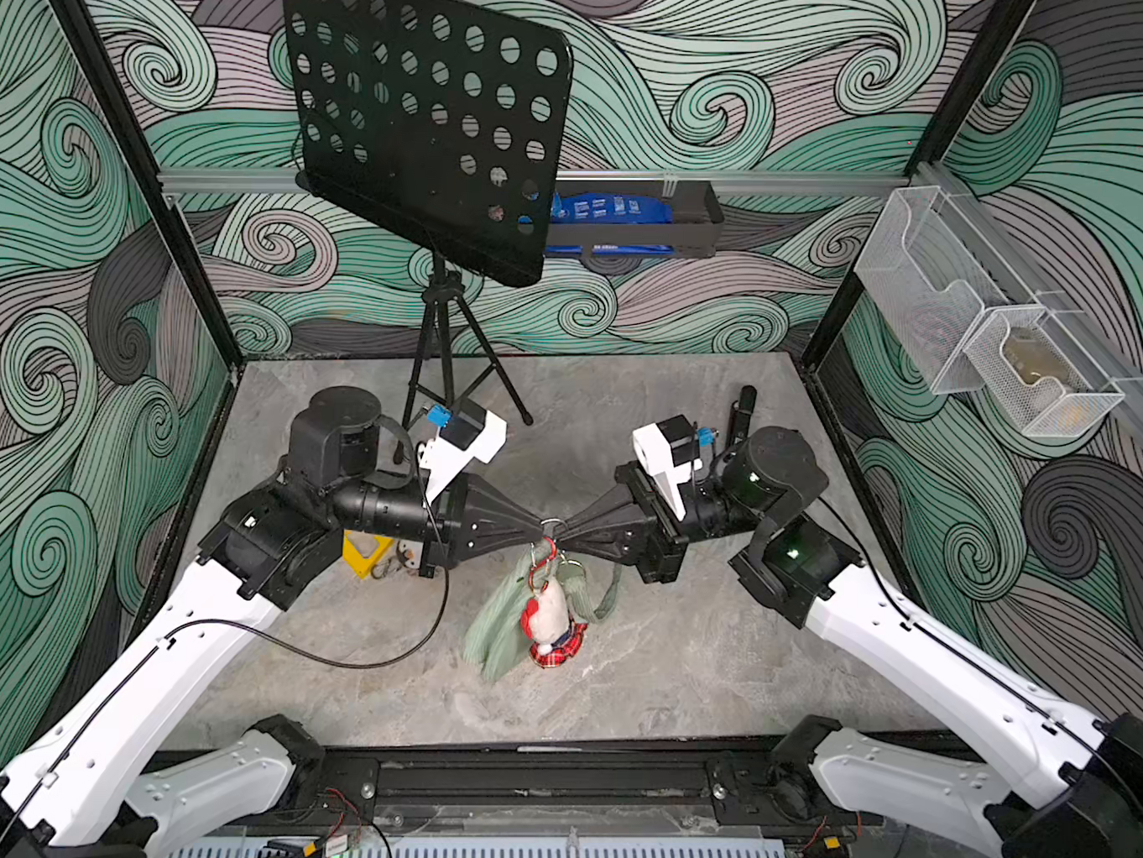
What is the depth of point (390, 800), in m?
0.75
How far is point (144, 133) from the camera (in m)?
0.92
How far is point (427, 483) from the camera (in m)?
0.52
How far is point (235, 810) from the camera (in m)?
0.57
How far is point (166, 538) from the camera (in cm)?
103.1
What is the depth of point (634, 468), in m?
0.58
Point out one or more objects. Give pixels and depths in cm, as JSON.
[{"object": "blue snack package", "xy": [584, 207], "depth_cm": 94.4}, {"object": "black base rail", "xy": [655, 786], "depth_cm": 75.9}, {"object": "white perforated cable duct", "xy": [737, 856], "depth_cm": 70.9}, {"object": "black perforated music stand", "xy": [444, 122], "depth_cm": 68.3}, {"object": "black stapler", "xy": [743, 409], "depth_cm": 110.4}]
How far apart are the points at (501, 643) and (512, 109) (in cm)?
52.5
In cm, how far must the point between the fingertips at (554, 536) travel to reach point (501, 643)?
11.0
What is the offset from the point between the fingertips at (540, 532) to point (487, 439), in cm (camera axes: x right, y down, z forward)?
-4.6, -8.6, -5.9
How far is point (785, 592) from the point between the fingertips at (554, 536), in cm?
20.3
